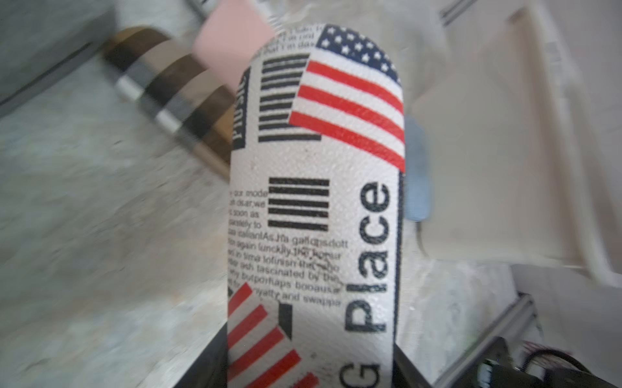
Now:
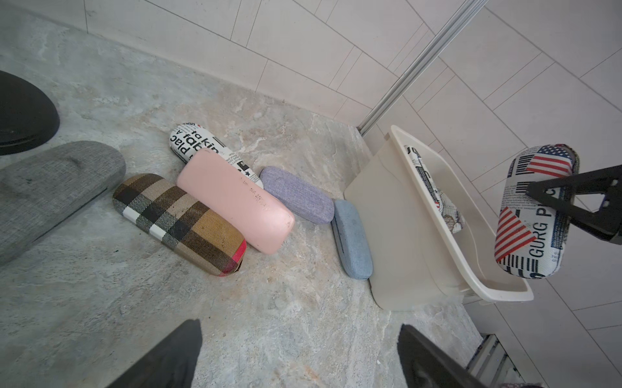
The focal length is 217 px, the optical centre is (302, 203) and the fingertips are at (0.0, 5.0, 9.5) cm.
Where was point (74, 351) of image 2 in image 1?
[79, 260]
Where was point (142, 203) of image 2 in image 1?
[144, 75]
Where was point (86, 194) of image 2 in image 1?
[58, 45]
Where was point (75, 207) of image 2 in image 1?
[45, 64]
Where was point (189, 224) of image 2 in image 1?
[211, 118]
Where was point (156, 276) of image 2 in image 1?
[173, 182]
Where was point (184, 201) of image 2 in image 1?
[204, 82]
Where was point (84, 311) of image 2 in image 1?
[84, 214]
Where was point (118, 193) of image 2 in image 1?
[109, 52]
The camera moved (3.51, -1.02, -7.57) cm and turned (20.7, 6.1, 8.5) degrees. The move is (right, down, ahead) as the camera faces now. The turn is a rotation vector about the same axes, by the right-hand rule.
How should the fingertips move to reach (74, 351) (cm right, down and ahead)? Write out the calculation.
In image 1: (79, 260)
Lens distortion: small
With the camera's turn undone = (79, 260) rotated by (-20.7, -6.1, -8.5) degrees = (-19, 428)
Parallax in x = -19 − 74 = -93 px
Pixels from centre = -19 − 302 = -321 px
Depth = (focal length × move right − pixels from centre × move ahead) ÷ parallax = (217 × 3.51 − (-321) × (-7.57)) ÷ (-93) = (761.67 − 2429.97) ÷ (-93) = -1668.3 ÷ (-93) = 17.9 cm
Right of the camera ≈ -18.9 cm
Down from the camera ≈ 11.5 cm
Offset = (right, down, depth) − fingertips = (-18.9, 11.5, 17.9) − (0.0, 5.0, 9.5) = (-18.9, 6.5, 8.4) cm
Between the fingers? no
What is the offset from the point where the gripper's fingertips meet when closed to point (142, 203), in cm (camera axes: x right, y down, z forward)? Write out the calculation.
In image 1: (144, 75)
Lens distortion: small
With the camera's turn undone = (144, 75) rotated by (-20.7, -6.1, -8.5) degrees = (116, 183)
Parallax in x = 116 − 142 = -26 px
Pixels from centre = 116 − 302 = -186 px
Depth = (focal length × move right − pixels from centre × move ahead) ÷ parallax = (217 × 3.51 − (-186) × (-7.57)) ÷ (-26) = (761.67 − 1408.02) ÷ (-26) = -646.35 ÷ (-26) = 24.9 cm
Right of the camera = (x − centre x) × depth ÷ focal length = (142 − 302) × 24.9 ÷ 217 = -18.4 cm
Down from the camera = (y − centre y) × depth ÷ focal length = (203 − 203) × 24.9 ÷ 217 = 0.0 cm
Offset = (right, down, depth) − fingertips = (-18.4, 0.0, 24.9) − (0.0, 5.0, 9.5) = (-18.4, -5.0, 15.4) cm
Between the fingers? no
